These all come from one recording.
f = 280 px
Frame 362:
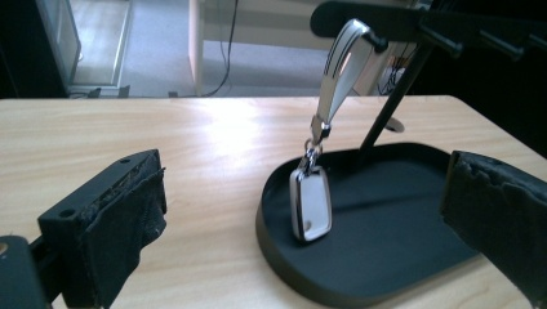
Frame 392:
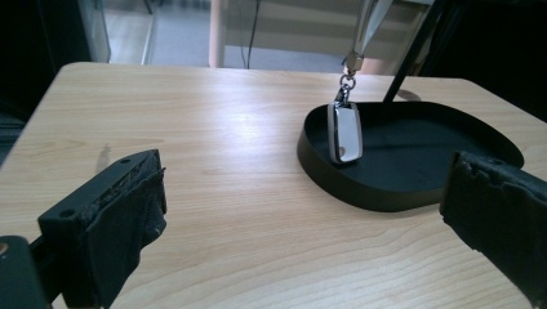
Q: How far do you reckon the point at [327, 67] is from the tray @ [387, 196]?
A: Roughly 2203 mm
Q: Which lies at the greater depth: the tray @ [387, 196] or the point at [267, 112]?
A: The point at [267, 112]
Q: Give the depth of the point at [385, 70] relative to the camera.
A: Roughly 1904 mm
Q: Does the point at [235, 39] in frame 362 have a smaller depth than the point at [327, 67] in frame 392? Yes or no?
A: Yes
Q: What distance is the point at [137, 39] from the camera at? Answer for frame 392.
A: Roughly 2079 mm
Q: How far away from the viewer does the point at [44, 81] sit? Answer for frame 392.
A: Roughly 1018 mm
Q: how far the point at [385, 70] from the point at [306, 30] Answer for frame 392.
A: Roughly 706 mm
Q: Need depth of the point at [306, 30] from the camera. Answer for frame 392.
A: Roughly 1518 mm
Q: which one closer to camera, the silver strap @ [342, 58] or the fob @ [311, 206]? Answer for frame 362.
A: The silver strap
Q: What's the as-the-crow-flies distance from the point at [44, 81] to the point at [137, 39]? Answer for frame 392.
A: Roughly 1229 mm
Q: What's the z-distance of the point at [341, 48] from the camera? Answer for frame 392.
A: Roughly 1625 mm
